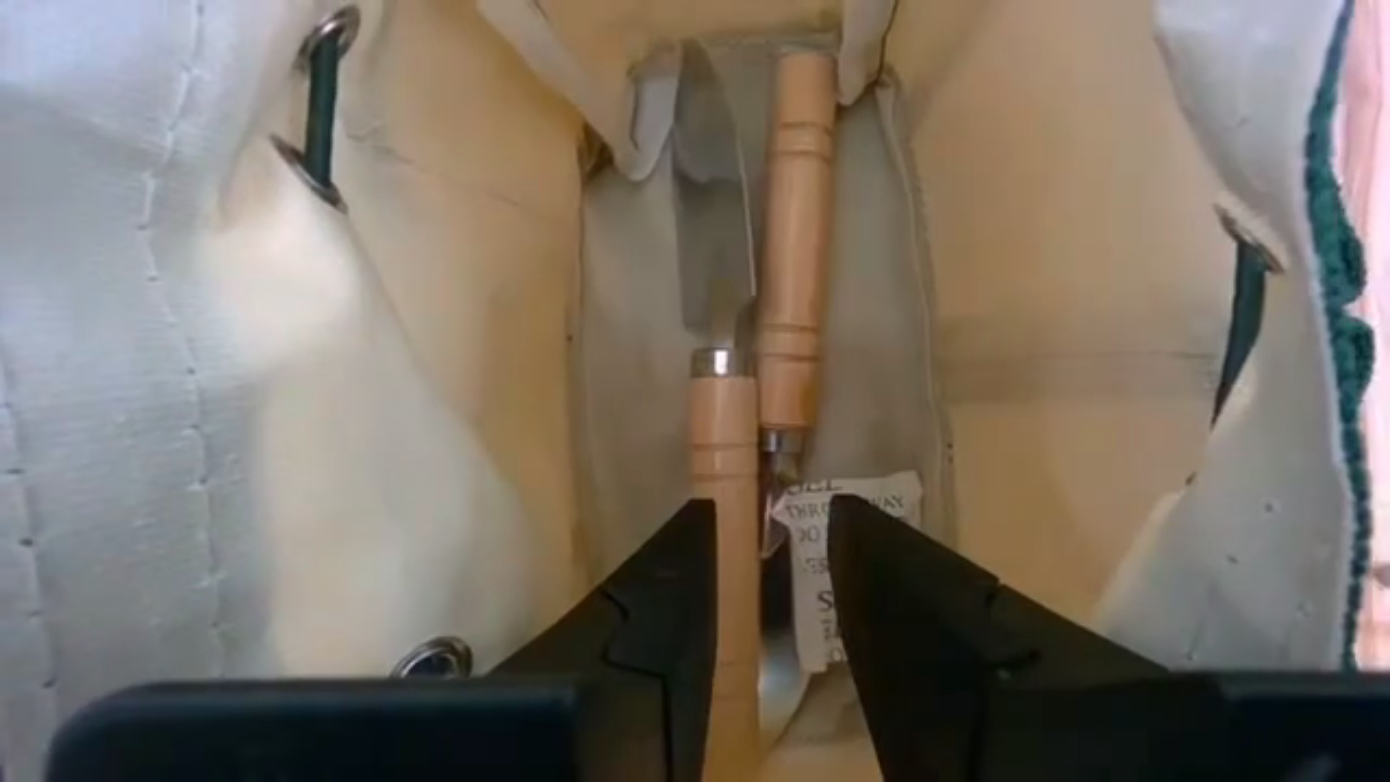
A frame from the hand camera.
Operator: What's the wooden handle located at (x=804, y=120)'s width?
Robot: 0.014m
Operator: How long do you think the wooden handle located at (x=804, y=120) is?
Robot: 0.087m
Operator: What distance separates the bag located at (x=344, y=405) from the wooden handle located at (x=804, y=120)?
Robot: 0.127m
